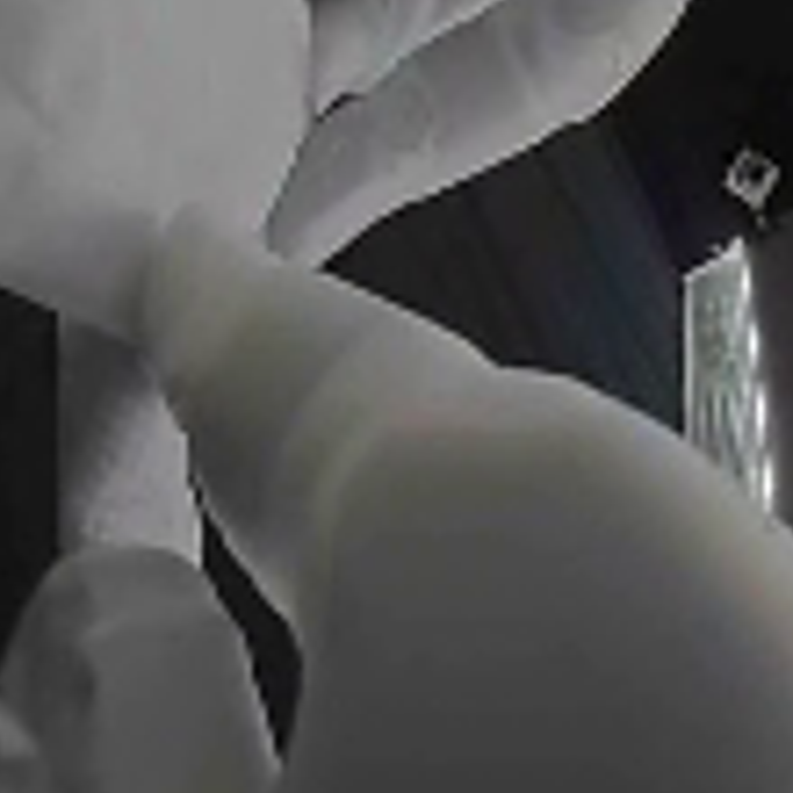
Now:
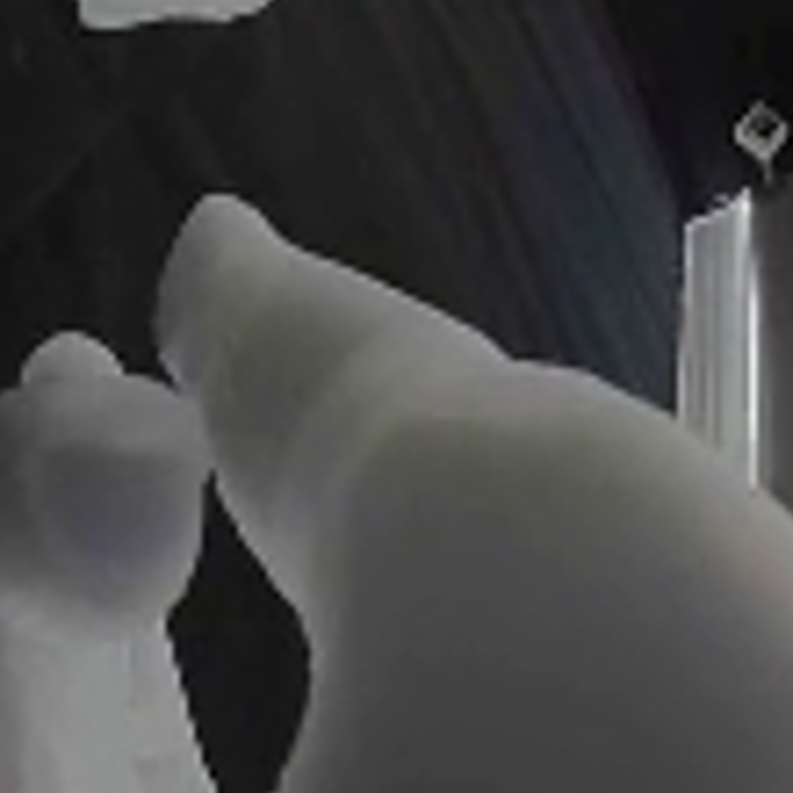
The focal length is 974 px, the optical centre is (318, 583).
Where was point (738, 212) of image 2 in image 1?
[734, 260]
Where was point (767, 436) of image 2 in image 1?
[779, 482]
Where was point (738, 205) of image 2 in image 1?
[733, 253]
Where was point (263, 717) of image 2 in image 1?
out of view
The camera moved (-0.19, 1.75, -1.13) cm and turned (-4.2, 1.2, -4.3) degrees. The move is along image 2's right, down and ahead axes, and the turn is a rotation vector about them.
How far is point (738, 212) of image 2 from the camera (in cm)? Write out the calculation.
In image 1: (734, 260)
Lens distortion: too large to triangulate
Estimated depth: about 328.6 cm
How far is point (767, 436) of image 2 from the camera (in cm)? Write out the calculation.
In image 1: (779, 482)
Lens distortion: too large to triangulate
Estimated depth: about 255.9 cm
